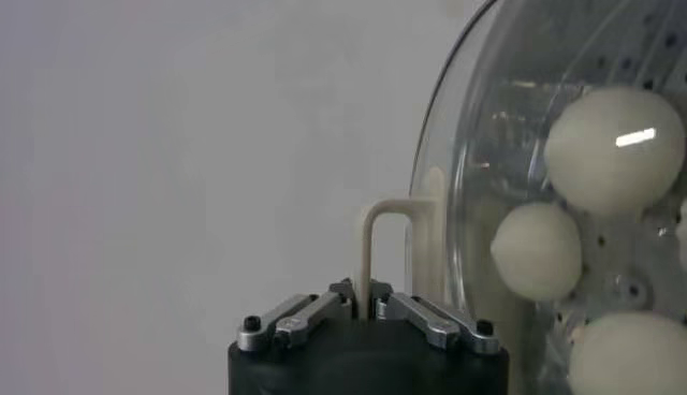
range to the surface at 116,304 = 45.2 centimeters
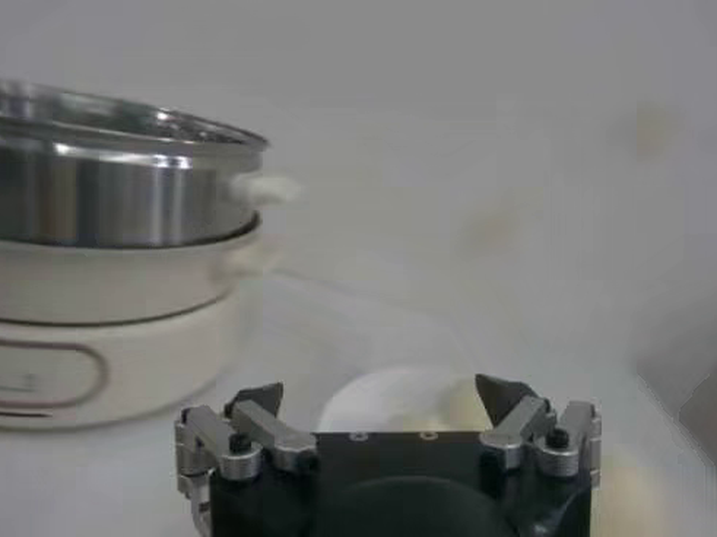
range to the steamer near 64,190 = 28.8 centimeters
